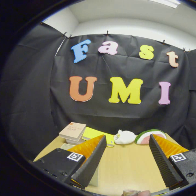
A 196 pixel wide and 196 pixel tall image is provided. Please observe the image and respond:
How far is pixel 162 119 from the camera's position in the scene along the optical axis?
797 mm

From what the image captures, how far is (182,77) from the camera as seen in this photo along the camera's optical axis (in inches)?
29.05

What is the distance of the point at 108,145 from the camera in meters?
0.601

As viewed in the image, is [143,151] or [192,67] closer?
[143,151]

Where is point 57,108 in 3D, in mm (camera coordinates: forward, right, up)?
(1038, -539, -141)

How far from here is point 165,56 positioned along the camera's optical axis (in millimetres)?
779

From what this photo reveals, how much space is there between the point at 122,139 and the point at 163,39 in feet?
5.343

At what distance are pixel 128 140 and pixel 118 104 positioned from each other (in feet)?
1.420

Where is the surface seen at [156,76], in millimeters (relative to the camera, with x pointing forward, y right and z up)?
(816, 642, 300)

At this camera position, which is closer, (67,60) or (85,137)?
(85,137)

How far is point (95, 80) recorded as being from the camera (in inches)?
37.45

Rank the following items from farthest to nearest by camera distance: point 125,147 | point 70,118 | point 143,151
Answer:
point 70,118 > point 125,147 > point 143,151

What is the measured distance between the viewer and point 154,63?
2.690 ft

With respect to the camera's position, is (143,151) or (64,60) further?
(64,60)

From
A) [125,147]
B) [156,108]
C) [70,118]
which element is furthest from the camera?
[70,118]

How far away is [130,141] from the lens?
601 millimetres

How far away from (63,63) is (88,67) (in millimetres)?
389

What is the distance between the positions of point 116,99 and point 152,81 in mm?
468

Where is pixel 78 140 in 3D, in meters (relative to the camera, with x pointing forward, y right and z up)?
(0.576, -0.178, -0.350)

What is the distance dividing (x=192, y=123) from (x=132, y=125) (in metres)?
0.861

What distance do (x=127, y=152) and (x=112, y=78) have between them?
31.63 inches

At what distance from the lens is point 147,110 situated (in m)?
0.831

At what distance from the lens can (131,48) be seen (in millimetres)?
865
